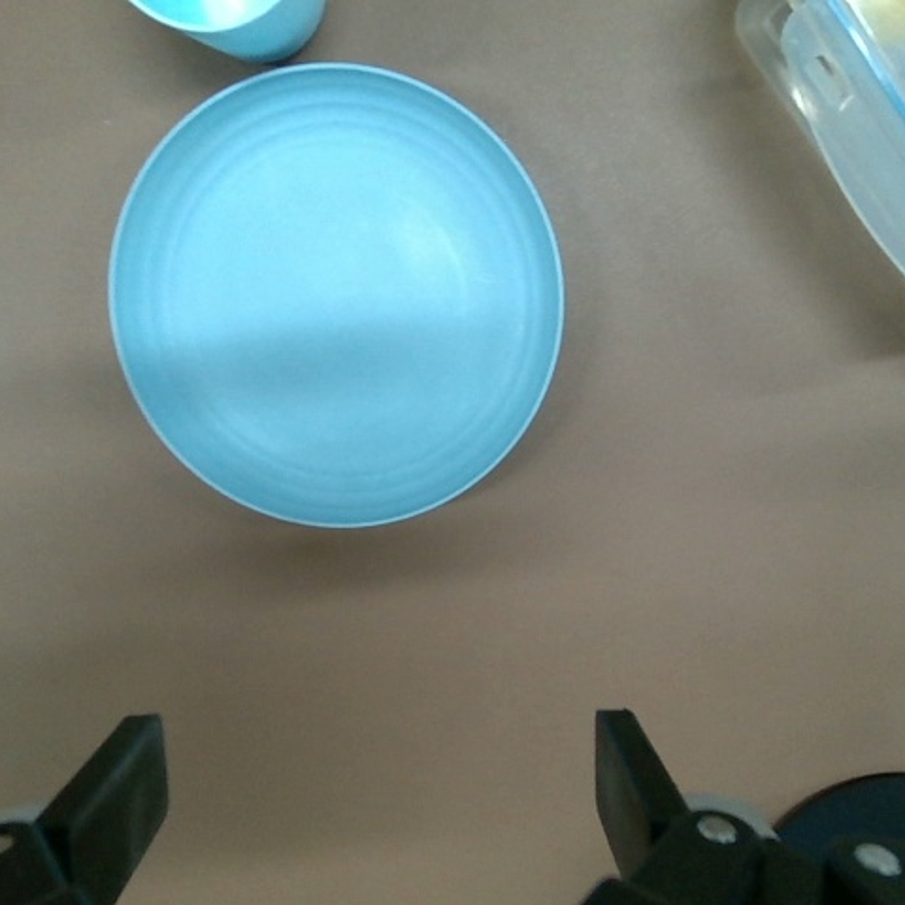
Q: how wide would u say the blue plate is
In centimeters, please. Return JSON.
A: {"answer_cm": 20.2}
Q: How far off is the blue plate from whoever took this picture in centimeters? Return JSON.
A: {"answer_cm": 33.9}
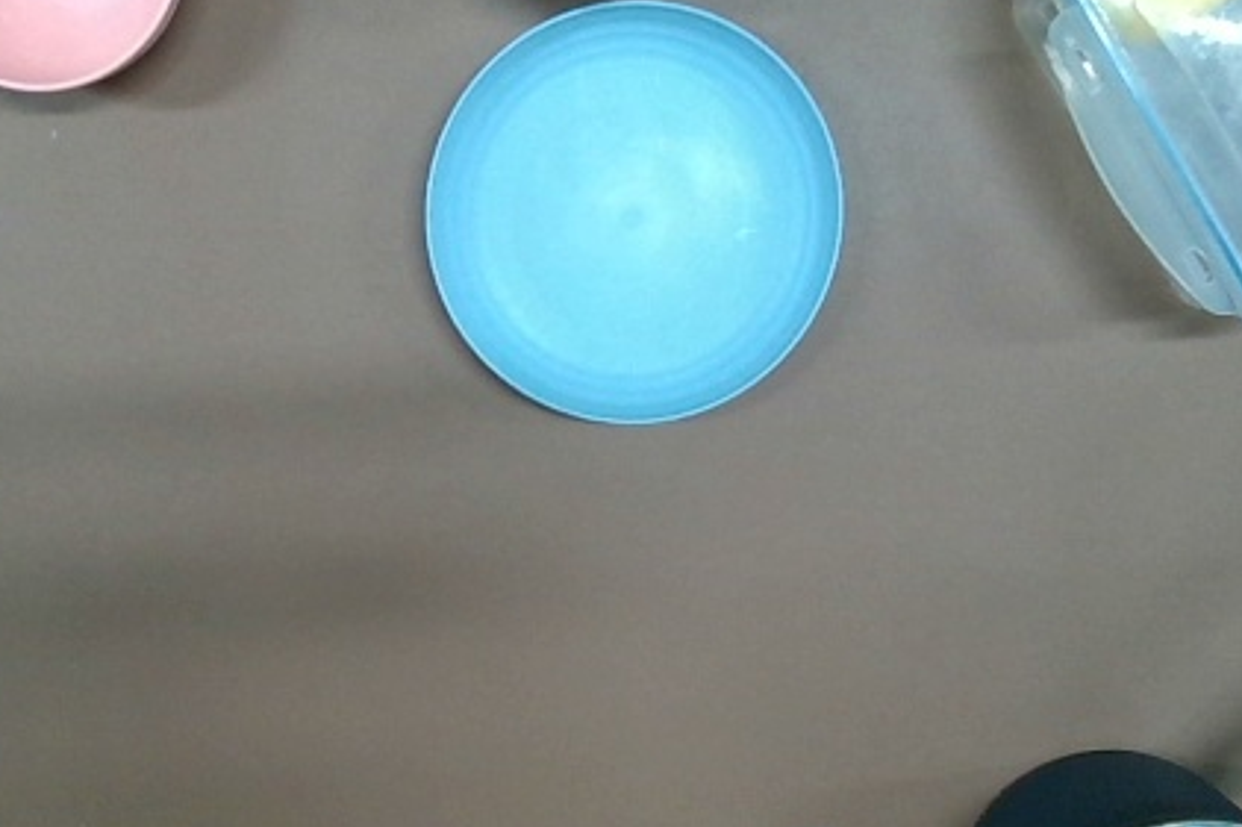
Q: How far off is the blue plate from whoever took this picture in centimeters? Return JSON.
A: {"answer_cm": 56.4}
